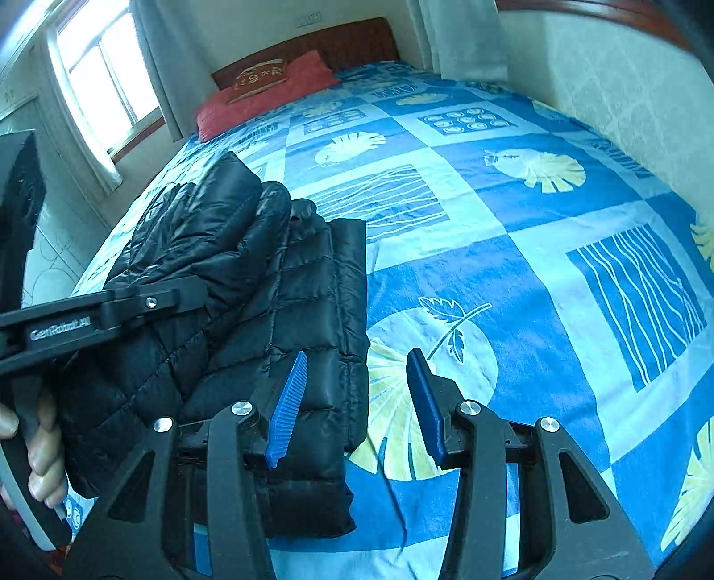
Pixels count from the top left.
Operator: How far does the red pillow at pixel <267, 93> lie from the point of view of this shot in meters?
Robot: Approximately 1.100 m
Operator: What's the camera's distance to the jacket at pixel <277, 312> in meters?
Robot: Approximately 0.190 m
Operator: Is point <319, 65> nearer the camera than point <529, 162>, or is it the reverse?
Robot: Point <529, 162>
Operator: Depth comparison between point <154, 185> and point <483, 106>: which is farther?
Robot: Point <154, 185>
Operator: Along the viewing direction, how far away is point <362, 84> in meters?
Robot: Approximately 0.927 m
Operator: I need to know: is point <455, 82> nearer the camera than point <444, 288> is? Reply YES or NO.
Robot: NO
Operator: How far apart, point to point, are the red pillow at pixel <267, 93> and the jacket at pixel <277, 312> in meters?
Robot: Approximately 1.433 m
